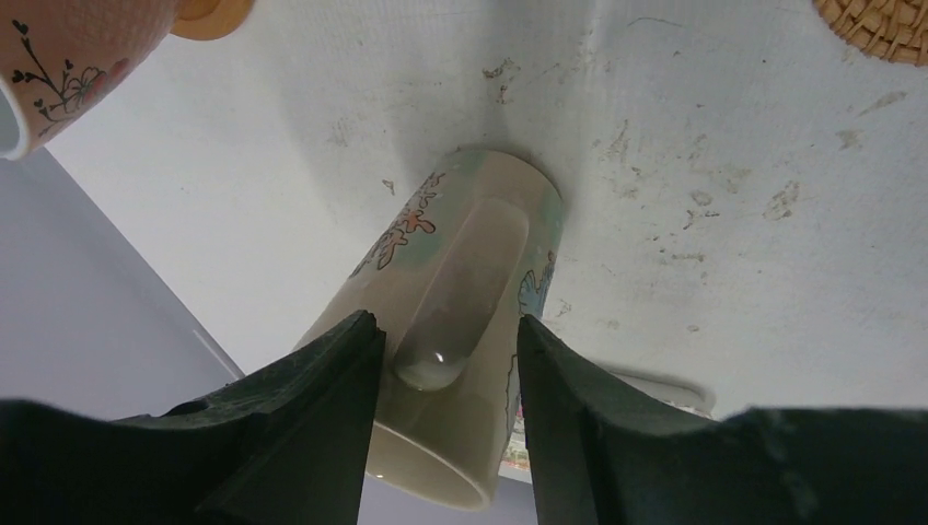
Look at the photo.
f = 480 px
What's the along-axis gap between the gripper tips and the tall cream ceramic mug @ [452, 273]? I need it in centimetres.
Estimated 2.1 centimetres.
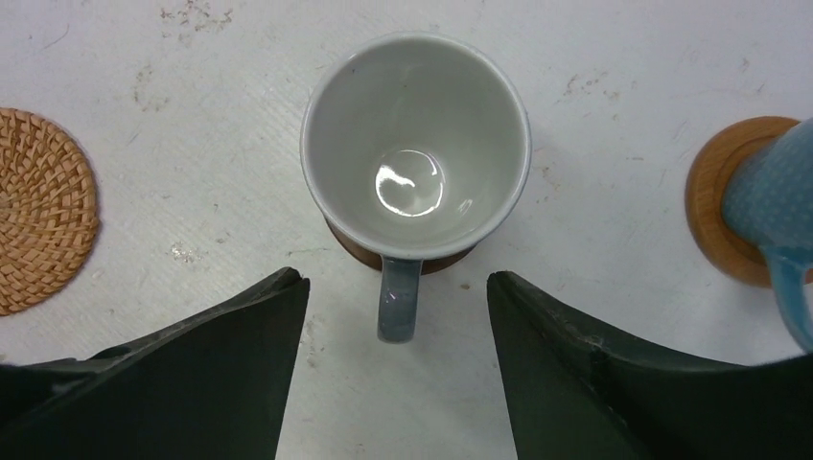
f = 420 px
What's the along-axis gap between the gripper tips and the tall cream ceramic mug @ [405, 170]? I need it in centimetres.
Estimated 7.5 centimetres.
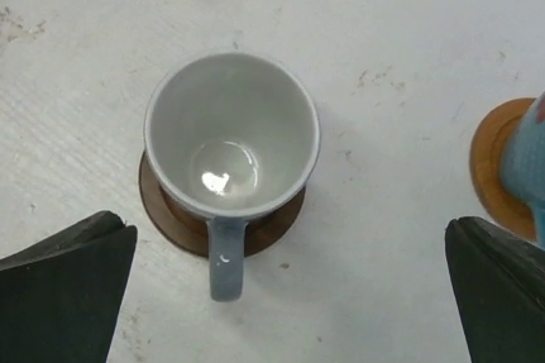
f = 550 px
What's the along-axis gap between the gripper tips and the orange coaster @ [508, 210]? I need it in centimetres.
Estimated 10.3 centimetres.
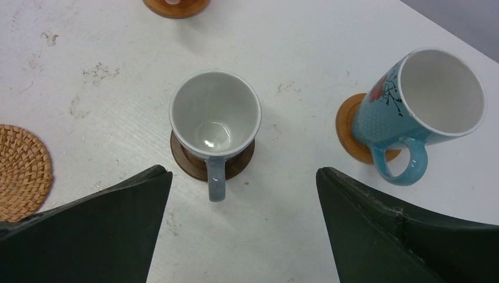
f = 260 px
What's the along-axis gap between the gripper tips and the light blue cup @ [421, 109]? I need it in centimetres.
Estimated 10.3 centimetres.
